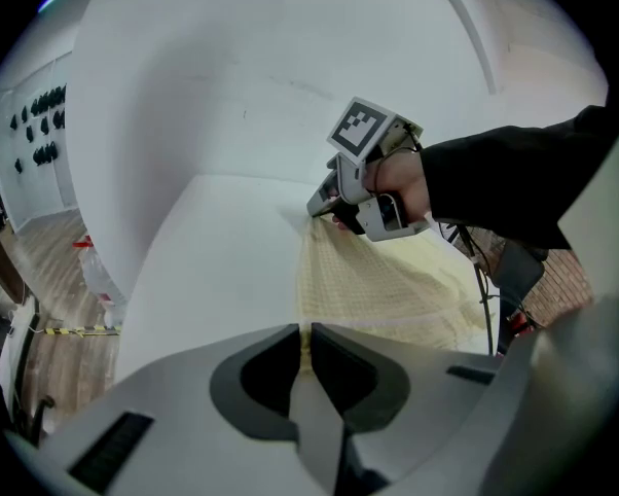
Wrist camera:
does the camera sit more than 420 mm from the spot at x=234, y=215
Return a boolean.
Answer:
false
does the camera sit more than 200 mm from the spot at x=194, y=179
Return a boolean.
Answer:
true
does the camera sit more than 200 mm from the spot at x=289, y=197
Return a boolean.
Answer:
true
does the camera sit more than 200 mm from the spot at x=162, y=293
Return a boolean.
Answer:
false
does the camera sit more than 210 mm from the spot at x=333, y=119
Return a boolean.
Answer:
true
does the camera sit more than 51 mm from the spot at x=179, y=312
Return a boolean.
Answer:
true
